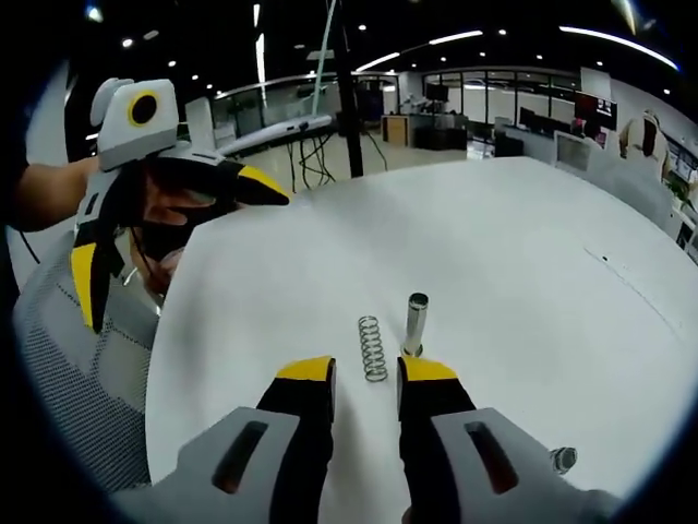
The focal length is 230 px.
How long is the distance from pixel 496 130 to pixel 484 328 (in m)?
5.338

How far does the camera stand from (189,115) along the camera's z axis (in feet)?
12.057

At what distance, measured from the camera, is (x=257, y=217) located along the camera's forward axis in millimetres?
392

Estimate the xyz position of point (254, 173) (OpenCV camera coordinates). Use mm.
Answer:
(-84, -69, 166)

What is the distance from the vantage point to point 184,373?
0.142 metres

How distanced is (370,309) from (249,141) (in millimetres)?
356

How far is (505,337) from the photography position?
0.498 feet

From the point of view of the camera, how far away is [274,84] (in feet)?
13.484

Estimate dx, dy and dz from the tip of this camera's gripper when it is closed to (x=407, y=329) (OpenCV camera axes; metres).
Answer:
(0.028, -0.015, 0.018)

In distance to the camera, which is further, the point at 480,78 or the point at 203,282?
the point at 480,78

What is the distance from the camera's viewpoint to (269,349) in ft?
0.552

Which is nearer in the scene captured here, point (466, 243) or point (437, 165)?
point (466, 243)

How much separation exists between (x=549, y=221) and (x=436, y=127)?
16.788ft

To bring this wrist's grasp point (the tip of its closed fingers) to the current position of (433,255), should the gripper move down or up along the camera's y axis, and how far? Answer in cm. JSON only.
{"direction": "up", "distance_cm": 6.3}

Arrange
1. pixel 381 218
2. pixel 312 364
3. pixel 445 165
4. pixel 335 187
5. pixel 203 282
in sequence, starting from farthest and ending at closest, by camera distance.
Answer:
pixel 445 165 > pixel 335 187 > pixel 381 218 > pixel 203 282 > pixel 312 364

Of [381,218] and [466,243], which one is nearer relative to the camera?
[466,243]

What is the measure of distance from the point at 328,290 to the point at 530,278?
0.216 meters

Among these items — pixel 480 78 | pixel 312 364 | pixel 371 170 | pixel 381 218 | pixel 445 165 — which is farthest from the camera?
pixel 480 78

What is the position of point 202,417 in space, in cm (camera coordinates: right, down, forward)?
(-11.8, 12.1, 11.2)

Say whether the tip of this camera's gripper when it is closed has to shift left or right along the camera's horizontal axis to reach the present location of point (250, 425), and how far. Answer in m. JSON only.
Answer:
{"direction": "left", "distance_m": 0.037}

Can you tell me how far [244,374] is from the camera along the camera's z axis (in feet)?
0.487

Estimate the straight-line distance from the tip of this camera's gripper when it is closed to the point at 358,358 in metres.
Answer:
0.035

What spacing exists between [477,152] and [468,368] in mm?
5430

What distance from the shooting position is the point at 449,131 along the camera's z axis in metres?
4.256

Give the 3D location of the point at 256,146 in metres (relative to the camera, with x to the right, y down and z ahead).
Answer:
(-0.183, -0.199, 0.354)

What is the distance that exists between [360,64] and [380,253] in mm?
6331

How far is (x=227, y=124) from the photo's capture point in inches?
166.85
